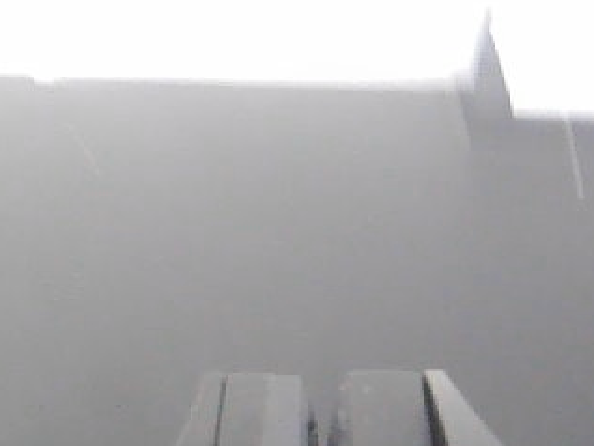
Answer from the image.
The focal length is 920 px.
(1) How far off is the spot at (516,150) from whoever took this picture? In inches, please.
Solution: 23.2 inches.
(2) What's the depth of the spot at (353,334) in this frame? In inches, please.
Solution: 17.7 inches.
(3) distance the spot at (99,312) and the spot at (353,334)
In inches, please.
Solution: 5.7 inches.
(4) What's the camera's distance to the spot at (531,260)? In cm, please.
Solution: 47.1 centimeters.
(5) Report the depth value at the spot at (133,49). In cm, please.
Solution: 81.5 centimeters.
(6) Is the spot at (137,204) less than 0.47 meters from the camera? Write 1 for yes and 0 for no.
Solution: 0
